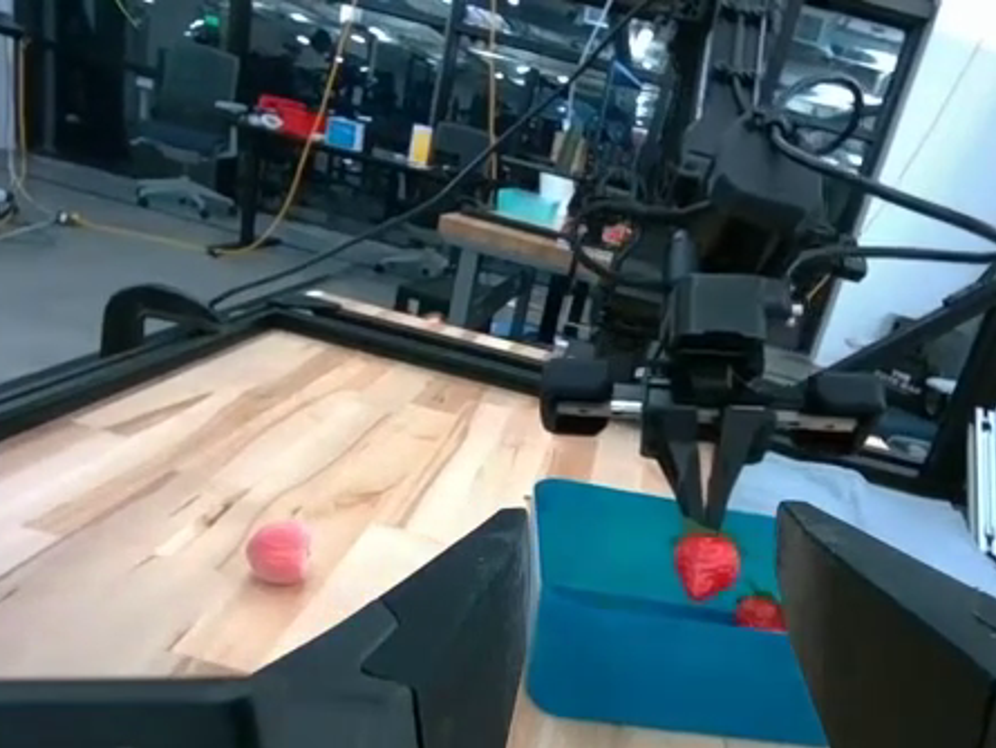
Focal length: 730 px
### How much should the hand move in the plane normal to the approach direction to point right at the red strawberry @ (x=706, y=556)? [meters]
Right by 0.050 metres, down by 0.136 metres

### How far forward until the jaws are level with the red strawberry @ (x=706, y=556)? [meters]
Approximately 0.218 metres

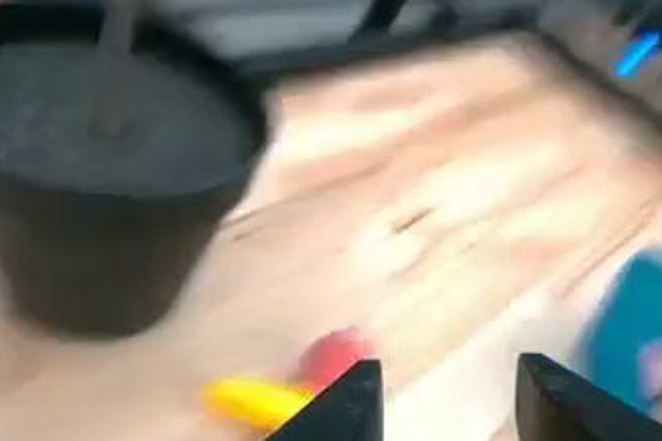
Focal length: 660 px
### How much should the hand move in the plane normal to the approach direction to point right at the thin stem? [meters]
Left by 0.109 metres, up by 0.029 metres

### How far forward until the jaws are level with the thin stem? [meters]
Approximately 0.142 metres

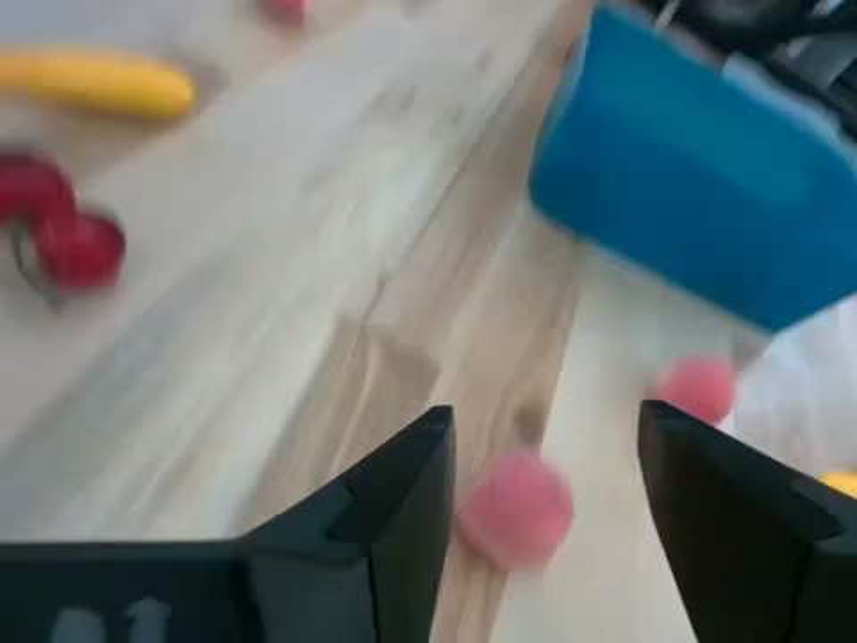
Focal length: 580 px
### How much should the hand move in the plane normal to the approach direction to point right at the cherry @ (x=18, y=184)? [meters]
Left by 0.145 metres, up by 0.038 metres

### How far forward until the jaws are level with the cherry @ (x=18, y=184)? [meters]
Approximately 0.070 metres

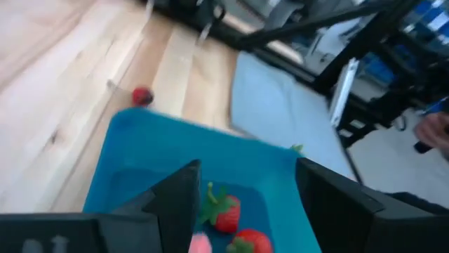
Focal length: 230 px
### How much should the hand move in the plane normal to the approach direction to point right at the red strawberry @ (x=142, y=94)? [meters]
Left by 0.104 metres, up by 0.005 metres

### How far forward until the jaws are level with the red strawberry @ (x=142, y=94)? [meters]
Approximately 0.154 metres

